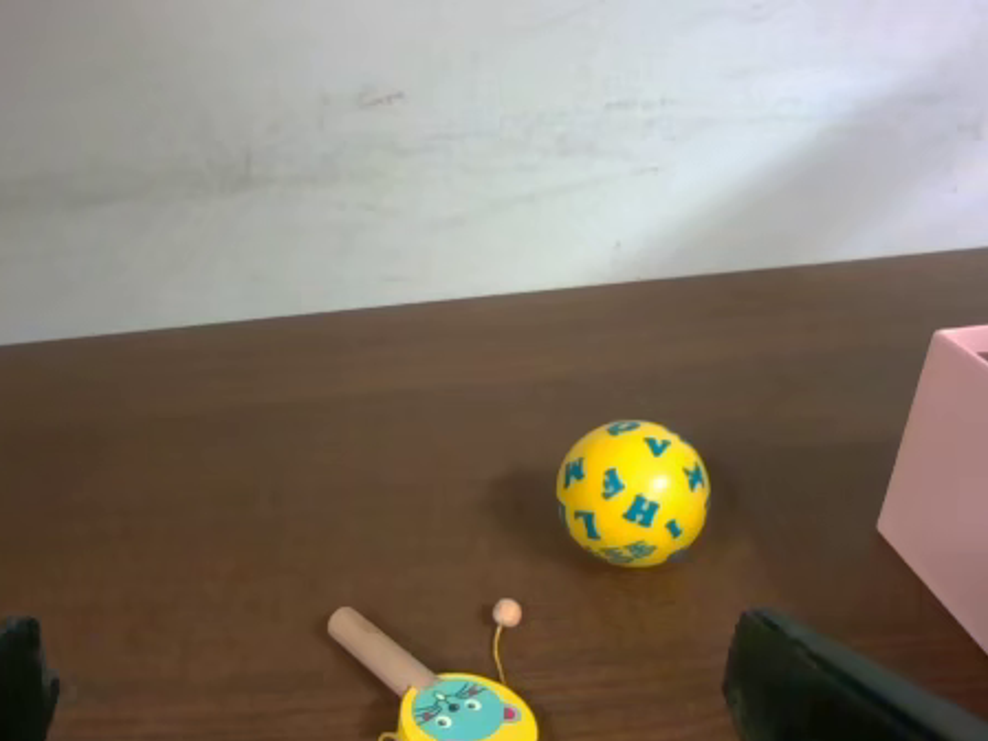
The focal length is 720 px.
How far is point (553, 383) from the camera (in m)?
0.479
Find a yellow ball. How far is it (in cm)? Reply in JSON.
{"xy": [630, 487], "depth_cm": 29.8}
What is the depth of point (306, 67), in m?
0.524
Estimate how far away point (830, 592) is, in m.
0.305
